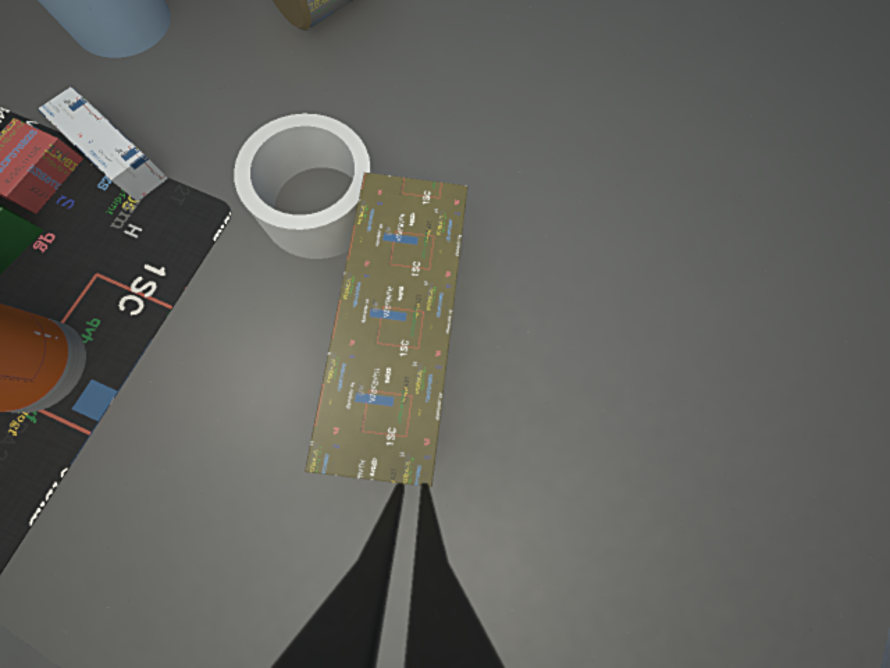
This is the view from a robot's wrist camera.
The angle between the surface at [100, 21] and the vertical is 2°.
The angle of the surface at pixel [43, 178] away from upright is 0°.
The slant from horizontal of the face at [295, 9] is 89°.
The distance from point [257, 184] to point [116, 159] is 11 cm.
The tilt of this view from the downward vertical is 15°.
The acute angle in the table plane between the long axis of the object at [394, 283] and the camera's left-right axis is 83°.
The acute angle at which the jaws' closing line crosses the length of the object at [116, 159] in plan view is 42°.
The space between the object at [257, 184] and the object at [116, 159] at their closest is 8 cm.
